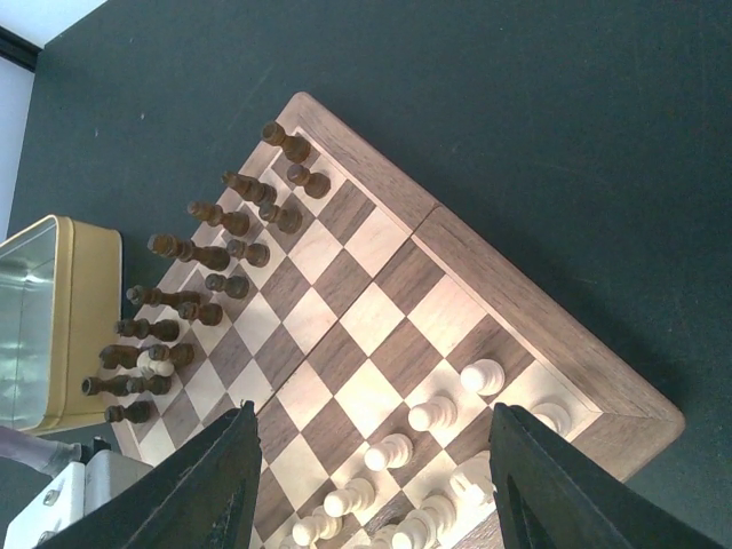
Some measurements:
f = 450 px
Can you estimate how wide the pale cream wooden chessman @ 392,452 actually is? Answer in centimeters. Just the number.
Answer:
1.5
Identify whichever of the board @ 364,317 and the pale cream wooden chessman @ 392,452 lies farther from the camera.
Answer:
board
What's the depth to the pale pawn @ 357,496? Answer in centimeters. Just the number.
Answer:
21.9
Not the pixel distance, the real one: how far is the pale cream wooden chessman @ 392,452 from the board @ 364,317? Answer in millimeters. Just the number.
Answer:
72
